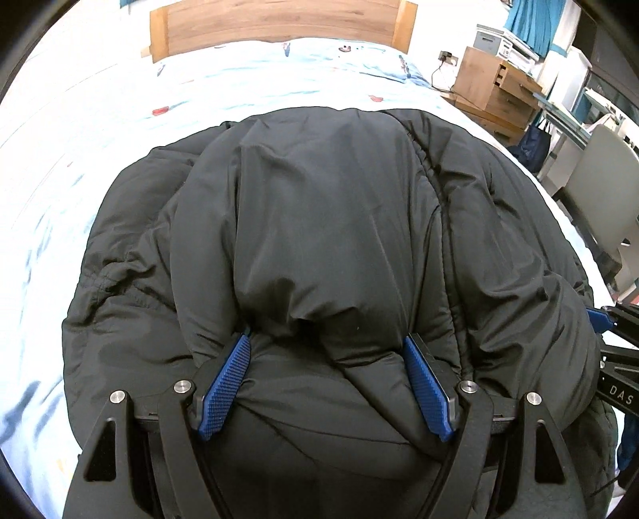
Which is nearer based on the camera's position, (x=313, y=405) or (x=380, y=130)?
(x=313, y=405)

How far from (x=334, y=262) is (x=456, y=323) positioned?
68mm

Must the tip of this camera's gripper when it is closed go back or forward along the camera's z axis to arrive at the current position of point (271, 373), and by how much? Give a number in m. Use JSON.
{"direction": "back", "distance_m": 0.033}

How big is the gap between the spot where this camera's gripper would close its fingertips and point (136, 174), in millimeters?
186

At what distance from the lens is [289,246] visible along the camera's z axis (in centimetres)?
9.3

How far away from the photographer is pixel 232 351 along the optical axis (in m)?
0.090

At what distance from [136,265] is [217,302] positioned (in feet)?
0.224

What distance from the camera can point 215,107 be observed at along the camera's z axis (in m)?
0.405

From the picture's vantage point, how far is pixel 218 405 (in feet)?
0.228

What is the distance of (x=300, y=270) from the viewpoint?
0.090m

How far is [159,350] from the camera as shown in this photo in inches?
3.88

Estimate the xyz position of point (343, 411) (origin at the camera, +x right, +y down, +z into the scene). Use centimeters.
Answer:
(0.8, 5.6, 8.6)

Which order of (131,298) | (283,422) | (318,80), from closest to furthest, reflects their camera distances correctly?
(283,422) < (131,298) < (318,80)

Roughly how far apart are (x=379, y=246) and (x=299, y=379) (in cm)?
6.4

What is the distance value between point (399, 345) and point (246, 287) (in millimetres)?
69

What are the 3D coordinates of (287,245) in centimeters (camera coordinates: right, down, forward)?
(-1.4, -1.0, 9.3)

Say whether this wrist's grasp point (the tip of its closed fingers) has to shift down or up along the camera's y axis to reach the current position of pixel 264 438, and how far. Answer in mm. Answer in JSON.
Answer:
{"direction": "down", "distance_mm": 31}

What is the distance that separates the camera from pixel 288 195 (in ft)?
0.326

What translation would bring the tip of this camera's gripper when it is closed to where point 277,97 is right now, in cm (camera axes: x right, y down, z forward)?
(-10.4, -42.3, 31.6)

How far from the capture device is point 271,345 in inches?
4.11

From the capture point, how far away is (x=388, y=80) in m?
0.719

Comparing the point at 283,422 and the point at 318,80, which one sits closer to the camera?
the point at 283,422

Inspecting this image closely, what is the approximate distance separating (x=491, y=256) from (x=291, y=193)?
0.325 ft

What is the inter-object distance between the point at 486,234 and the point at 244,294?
0.116 meters

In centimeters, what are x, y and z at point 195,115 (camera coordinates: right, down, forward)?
(-26.2, -31.6, 37.8)

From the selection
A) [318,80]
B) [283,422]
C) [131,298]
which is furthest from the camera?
[318,80]
